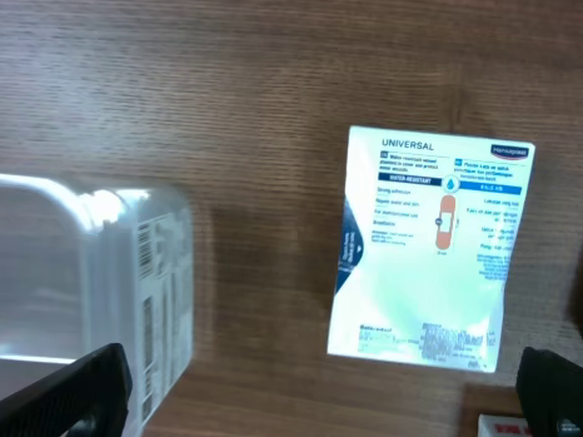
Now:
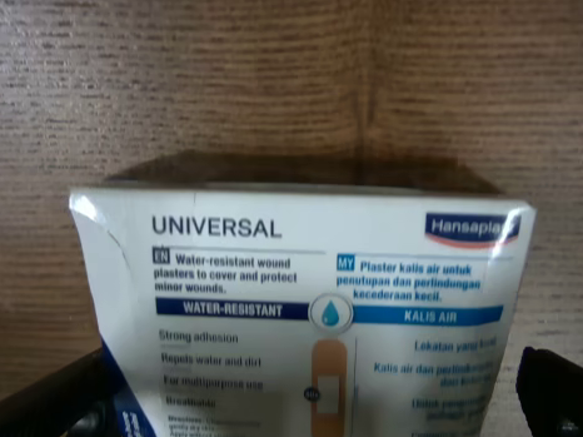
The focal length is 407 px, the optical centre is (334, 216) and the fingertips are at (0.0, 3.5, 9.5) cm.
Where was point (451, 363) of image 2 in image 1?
[499, 210]
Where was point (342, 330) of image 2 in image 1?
[454, 191]
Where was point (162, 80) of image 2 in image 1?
[359, 96]
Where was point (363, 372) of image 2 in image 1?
[461, 212]
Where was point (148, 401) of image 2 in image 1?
[364, 222]
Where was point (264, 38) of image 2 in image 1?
[411, 80]
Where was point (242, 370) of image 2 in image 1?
[409, 207]
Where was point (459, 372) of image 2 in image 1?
[502, 215]
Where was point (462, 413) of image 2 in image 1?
[503, 237]
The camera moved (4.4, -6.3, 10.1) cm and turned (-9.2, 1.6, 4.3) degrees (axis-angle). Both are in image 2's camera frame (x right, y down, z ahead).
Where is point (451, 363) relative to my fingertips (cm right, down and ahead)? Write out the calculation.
Same point in image 1: (499, 210)
Lens distortion: small
Corrected for the turn = (499, 210) rotated by (9.2, -1.6, -4.3) degrees = (485, 132)
Shift in y = 132 - 363 = -231 px
Pixels from centre = 132 - 216 = -84 px
Depth = (focal length × move down - pixels from centre × move ahead) / shift = (407 × (-6.3) - (-84) × 10.1) / (-231) = (-2564.1 - (-848.4)) / (-231) = -1715.7 / (-231) = 7.4 cm
Right of the camera = (x - centre x) × depth / focal length = (451 - 334) × 7.4 / 407 = 2.1 cm
Down from the camera = (y - centre y) × depth / focal length = (363 - 216) × 7.4 / 407 = 2.7 cm
From the fingertips = (right, down, depth) - fingertips = (2.1, 2.7, 7.4) - (0.0, 3.5, 9.5) = (2.1, -0.8, -2.1) cm
If I closed now, would that point be between the fingertips? maybe
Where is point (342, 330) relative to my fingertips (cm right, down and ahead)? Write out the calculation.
Same point in image 1: (454, 191)
Lens distortion: small
Corrected for the turn = (454, 191) rotated by (9.2, -1.6, -4.3) degrees = (440, 116)
Shift in y = 116 - 330 = -214 px
Pixels from centre = 116 - 216 = -100 px
Depth = (focal length × move down - pixels from centre × move ahead) / shift = (407 × (-6.3) - (-100) × 10.1) / (-214) = (-2564.1 - (-1010)) / (-214) = -1554.1 / (-214) = 7.3 cm
Right of the camera = (x - centre x) × depth / focal length = (342 - 334) × 7.3 / 407 = 0.1 cm
Down from the camera = (y - centre y) × depth / focal length = (330 - 216) × 7.3 / 407 = 2.0 cm
From the fingertips = (right, down, depth) - fingertips = (0.1, 2.0, 7.3) - (0.0, 3.5, 9.5) = (0.1, -1.5, -2.2) cm
If I closed now, would that point be between the fingertips? no
